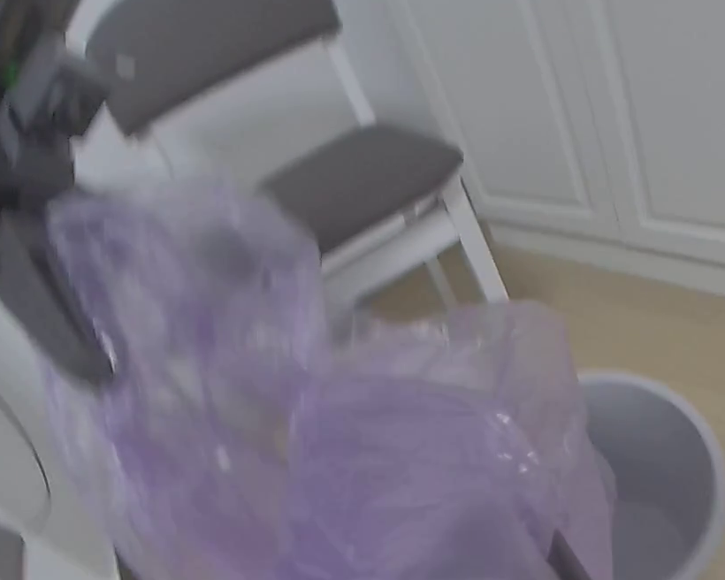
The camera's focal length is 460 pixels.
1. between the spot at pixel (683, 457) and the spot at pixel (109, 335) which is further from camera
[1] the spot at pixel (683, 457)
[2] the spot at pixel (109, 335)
1
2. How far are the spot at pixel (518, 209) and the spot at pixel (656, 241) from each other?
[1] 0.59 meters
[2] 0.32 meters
2
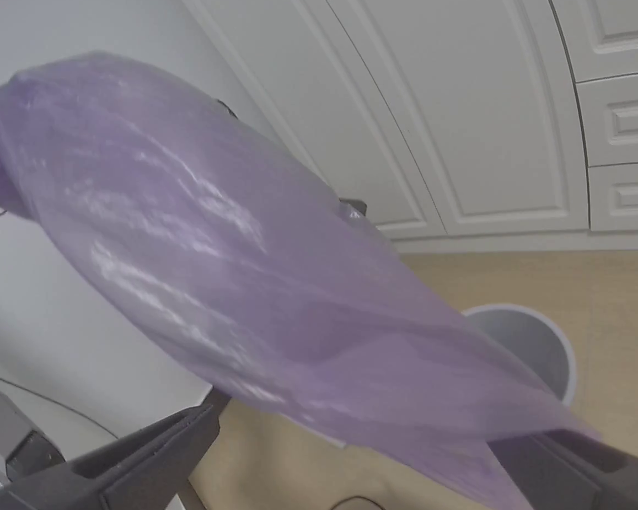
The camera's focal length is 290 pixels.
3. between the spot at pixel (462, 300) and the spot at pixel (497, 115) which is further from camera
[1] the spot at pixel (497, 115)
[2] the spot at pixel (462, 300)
2
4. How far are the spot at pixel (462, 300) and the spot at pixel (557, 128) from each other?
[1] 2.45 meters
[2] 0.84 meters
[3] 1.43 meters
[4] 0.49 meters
4
